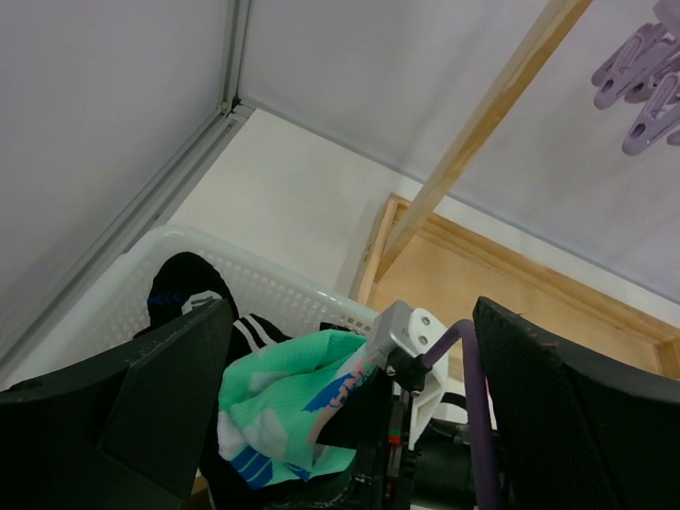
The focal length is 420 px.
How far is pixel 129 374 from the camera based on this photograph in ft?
0.274

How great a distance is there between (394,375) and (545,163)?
0.621 metres

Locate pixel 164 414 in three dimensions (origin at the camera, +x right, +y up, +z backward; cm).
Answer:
(-4.3, -3.8, -9.8)

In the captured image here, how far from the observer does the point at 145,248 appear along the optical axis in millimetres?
411

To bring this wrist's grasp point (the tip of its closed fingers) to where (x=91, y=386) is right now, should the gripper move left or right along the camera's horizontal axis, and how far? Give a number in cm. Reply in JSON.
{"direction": "left", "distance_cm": 4.6}

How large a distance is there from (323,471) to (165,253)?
0.854ft

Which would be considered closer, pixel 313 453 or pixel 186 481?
pixel 186 481

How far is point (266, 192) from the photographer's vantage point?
644 mm

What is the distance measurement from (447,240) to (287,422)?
440 millimetres

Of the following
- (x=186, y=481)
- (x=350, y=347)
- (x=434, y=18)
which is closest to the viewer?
(x=186, y=481)

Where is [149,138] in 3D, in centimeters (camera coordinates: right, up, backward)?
(-27.7, 16.5, -58.1)

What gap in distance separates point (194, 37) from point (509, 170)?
55.6 centimetres

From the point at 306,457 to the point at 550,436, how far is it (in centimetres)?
27.0

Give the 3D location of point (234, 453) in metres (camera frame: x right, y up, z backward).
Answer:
(-0.097, -0.172, -0.358)

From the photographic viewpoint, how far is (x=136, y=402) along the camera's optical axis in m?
0.086

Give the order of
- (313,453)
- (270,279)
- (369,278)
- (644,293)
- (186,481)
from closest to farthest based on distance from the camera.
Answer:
1. (186,481)
2. (313,453)
3. (270,279)
4. (369,278)
5. (644,293)

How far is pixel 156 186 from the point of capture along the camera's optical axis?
0.633 metres

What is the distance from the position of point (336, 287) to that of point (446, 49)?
1.310ft

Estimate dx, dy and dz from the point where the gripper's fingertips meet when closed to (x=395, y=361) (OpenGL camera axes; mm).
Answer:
(27, -40, -83)

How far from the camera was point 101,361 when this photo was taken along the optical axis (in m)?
0.090

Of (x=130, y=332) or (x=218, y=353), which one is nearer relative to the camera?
(x=218, y=353)

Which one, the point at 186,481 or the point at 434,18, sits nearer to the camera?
the point at 186,481

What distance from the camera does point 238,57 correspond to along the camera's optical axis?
2.340ft

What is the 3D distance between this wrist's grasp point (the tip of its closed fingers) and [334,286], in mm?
437

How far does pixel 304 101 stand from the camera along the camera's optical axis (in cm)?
75.7

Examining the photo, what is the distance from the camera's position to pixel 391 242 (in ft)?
1.814

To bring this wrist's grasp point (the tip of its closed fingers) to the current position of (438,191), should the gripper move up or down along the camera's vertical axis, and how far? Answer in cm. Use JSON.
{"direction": "up", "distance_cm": 9.0}
